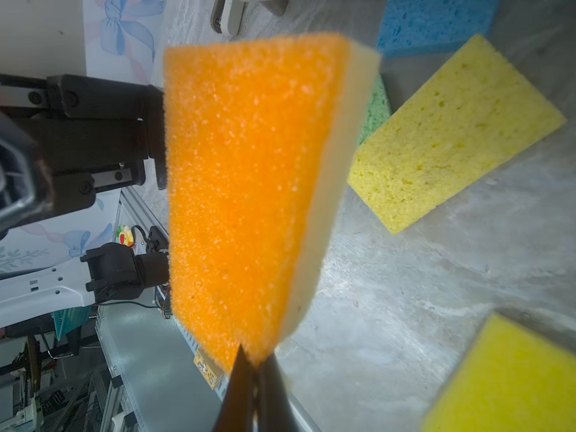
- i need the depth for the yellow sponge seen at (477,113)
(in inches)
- 6.7 in
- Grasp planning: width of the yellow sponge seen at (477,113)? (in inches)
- 2.9 in
